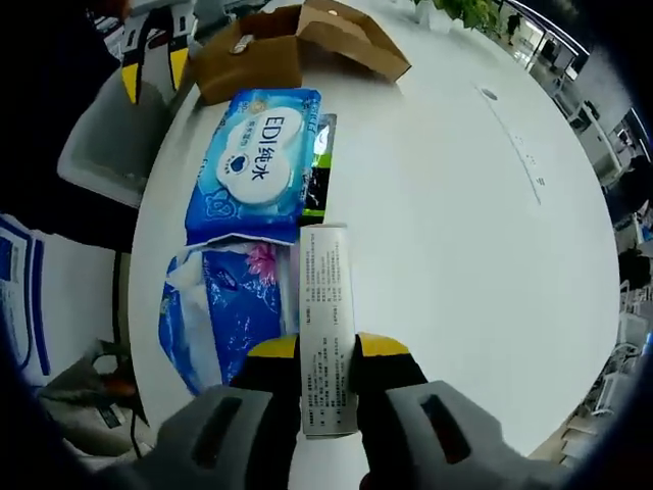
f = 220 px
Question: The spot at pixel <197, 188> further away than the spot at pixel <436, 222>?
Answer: no

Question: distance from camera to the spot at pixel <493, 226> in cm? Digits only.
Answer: 18.9

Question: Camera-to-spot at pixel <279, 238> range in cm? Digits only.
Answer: 14.7

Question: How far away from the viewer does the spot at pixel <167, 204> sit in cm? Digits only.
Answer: 20.6

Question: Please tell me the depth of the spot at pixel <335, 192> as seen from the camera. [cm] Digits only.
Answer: 20.2

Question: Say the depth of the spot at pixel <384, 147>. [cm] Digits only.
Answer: 21.7

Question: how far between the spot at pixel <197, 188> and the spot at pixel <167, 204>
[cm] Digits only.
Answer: 8.6

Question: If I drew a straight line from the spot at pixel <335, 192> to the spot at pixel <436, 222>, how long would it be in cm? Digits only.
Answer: 10.4

